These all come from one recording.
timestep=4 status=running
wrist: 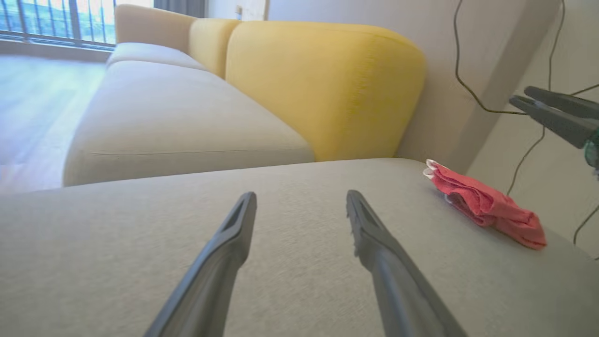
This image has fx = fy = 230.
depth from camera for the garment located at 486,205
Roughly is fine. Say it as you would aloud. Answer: three hundred twenty-nine millimetres
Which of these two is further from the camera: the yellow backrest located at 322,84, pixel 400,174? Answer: the yellow backrest located at 322,84
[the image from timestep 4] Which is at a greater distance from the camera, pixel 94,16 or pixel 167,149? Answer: pixel 94,16
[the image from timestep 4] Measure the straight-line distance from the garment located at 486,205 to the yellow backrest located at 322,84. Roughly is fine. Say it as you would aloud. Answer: five hundred sixteen millimetres
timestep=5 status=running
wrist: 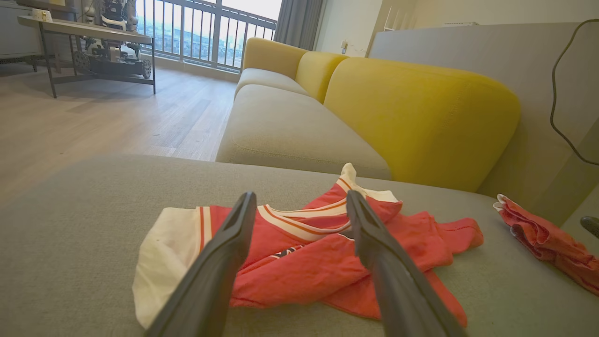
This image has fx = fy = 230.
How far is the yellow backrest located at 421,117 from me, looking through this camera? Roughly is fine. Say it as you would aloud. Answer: seven hundred thirty-five millimetres
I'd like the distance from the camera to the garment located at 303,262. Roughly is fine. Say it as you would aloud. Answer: two hundred nineteen millimetres
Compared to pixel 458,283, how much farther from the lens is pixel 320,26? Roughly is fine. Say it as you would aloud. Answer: two thousand seven hundred ninety-six millimetres
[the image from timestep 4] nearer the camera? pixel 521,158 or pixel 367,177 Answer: pixel 367,177
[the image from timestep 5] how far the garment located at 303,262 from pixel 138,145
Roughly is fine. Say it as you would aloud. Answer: one thousand three hundred millimetres
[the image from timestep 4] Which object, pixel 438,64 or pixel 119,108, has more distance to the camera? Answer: pixel 438,64
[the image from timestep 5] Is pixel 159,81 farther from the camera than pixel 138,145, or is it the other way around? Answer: pixel 159,81
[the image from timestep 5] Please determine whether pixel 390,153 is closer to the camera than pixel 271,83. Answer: yep
